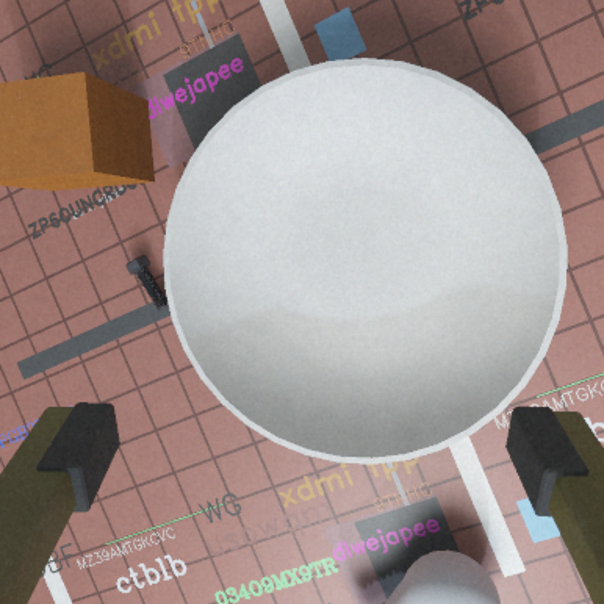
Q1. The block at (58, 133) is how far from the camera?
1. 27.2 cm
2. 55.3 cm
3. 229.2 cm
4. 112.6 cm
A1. 1. 27.2 cm

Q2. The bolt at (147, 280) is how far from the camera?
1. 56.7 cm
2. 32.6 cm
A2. 2. 32.6 cm

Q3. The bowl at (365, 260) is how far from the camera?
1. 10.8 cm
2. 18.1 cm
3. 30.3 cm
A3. 3. 30.3 cm

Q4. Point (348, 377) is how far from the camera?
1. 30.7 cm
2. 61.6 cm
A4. 1. 30.7 cm

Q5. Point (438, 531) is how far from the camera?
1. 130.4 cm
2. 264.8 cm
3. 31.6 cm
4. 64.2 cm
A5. 3. 31.6 cm

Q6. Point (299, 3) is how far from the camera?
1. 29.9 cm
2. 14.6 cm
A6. 1. 29.9 cm

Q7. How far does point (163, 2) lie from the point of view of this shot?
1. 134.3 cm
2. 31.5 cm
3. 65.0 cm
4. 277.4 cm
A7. 2. 31.5 cm

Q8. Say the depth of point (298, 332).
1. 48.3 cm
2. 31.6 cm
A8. 2. 31.6 cm

